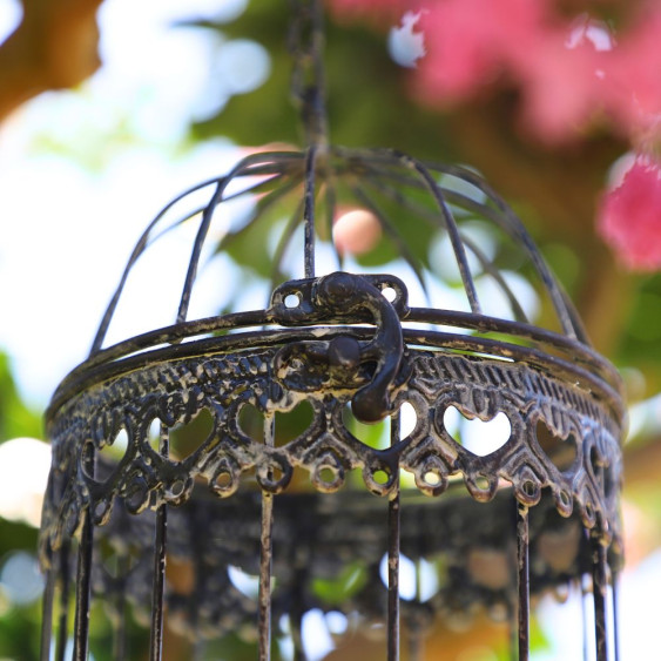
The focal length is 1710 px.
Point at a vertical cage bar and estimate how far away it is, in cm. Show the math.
Position in the image: (85, 573)
Endpoints: (80, 660), (89, 446)
Size in pixels = √((89 − 80)² + (660 − 446)²) = 214 px
Physical size ≈ 5.3 cm
Depth = focal length × physical size ÷ size in pixels = 1710 × 5.3 ÷ 214 = 42.4 cm
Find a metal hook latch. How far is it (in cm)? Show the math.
Position in the image: (344, 346)
Endpoints: (309, 278), (390, 412)
Size in pixels = √((390 − 309)² + (412 − 278)²) = 157 px
Physical size ≈ 3.5 cm
Depth = focal length × physical size ÷ size in pixels = 1710 × 3.5 ÷ 157 = 38.1 cm
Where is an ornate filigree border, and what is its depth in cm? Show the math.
Position in the image: (329, 434)
Endpoints: (52, 439), (620, 430)
Size in pixels = √((620 − 52)² + (439 − 430)²) = 568 px
Physical size ≈ 13.4 cm
Depth = focal length × physical size ÷ size in pixels = 1710 × 13.4 ÷ 568 = 40.3 cm
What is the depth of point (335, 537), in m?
0.591
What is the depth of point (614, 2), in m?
0.524
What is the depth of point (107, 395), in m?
0.423
